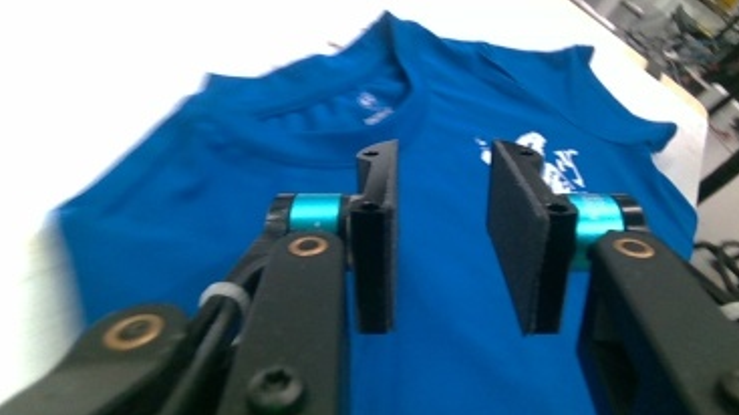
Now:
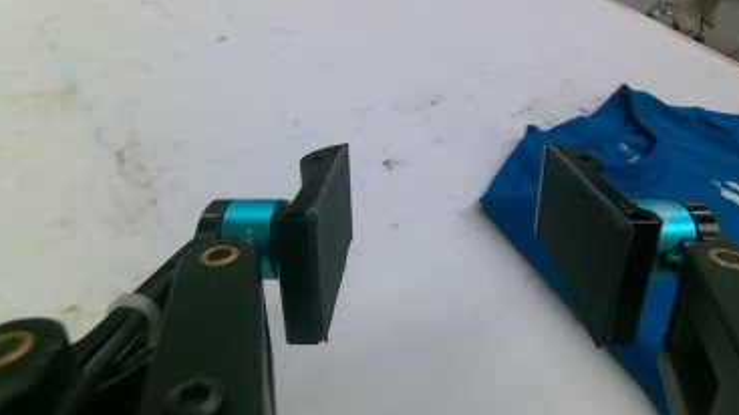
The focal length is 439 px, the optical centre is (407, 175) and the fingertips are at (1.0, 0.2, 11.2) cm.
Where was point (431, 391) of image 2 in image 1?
out of view
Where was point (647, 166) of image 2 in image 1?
[392, 124]
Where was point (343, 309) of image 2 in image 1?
out of view
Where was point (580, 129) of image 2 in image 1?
[312, 75]
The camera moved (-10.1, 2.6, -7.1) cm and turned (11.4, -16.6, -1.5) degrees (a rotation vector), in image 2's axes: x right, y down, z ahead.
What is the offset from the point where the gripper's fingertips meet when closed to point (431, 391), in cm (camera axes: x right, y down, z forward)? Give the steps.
In image 1: out of view, so can't triangulate
Depth by eye ≈ 15.4 cm
Right of the camera = (x - centre x) · depth / focal length = (431 - 407) · 15.4 / 439 = 0.8 cm
Down from the camera = (y - centre y) · depth / focal length = (391 - 175) · 15.4 / 439 = 7.6 cm
Offset = (right, down, depth) - fingertips = (0.8, 7.6, 15.4) - (1.0, 0.2, 11.2) = (-0.2, 7.4, 4.2) cm
Between the fingers? no
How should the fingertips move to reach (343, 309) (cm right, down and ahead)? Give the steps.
In image 1: out of view, so can't triangulate
Depth by eye ≈ 17.0 cm
Right of the camera = (x - centre x) · depth / focal length = (343 - 407) · 17.0 / 439 = -2.5 cm
Down from the camera = (y - centre y) · depth / focal length = (309 - 175) · 17.0 / 439 = 5.2 cm
Offset = (right, down, depth) - fingertips = (-2.5, 5.2, 17.0) - (1.0, 0.2, 11.2) = (-3.5, 5.0, 5.8) cm
Between the fingers? no
